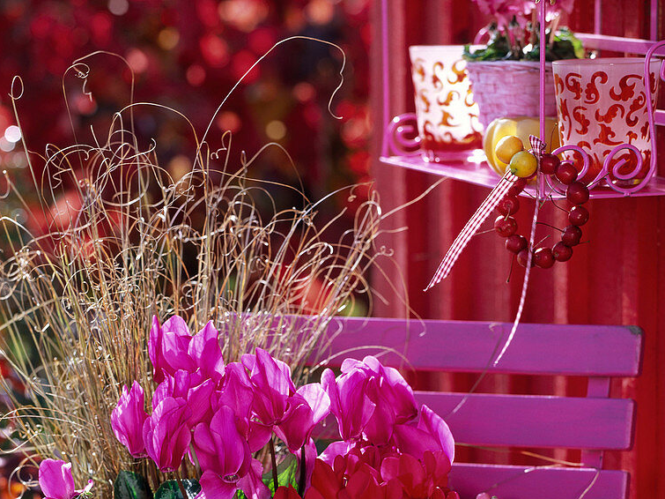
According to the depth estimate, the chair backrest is 1.72 m from the camera.
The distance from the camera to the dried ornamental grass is 1.66 m.
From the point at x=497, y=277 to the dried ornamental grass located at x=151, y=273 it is 0.53 m.
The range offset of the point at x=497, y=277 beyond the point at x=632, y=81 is 0.49 m.
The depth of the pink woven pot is 1.65 m.
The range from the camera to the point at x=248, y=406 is 1.43 m.
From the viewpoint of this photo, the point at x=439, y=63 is 1.77 m away.
